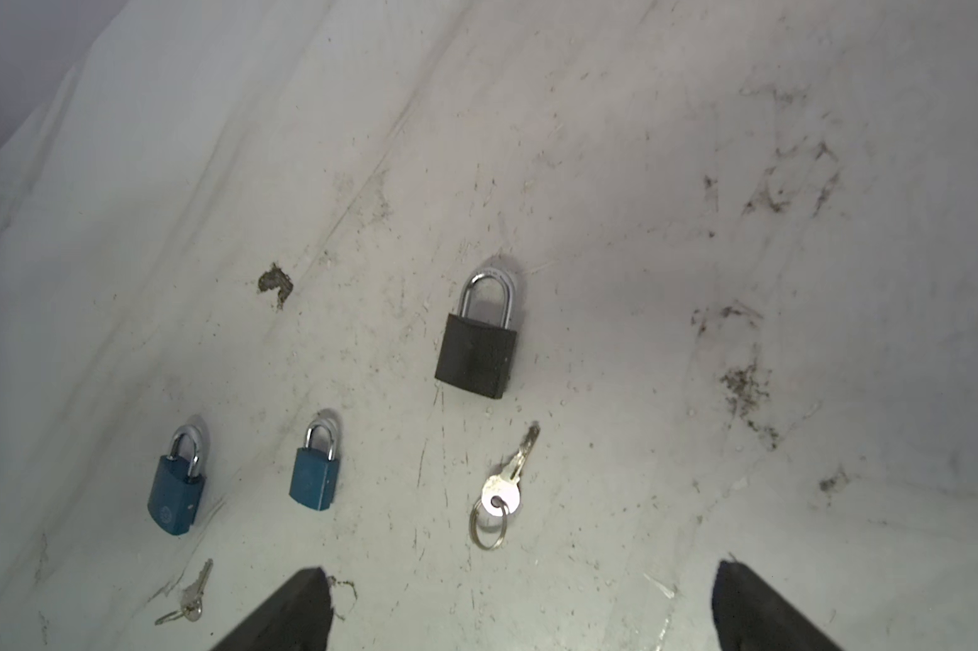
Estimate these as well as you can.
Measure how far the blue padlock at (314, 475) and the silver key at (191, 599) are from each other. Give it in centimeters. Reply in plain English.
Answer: Measured in 3D, the distance from the blue padlock at (314, 475) to the silver key at (191, 599) is 15.3cm.
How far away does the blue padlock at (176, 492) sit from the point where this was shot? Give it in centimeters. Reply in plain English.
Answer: Looking through the camera, the blue padlock at (176, 492) is about 26.6cm away.
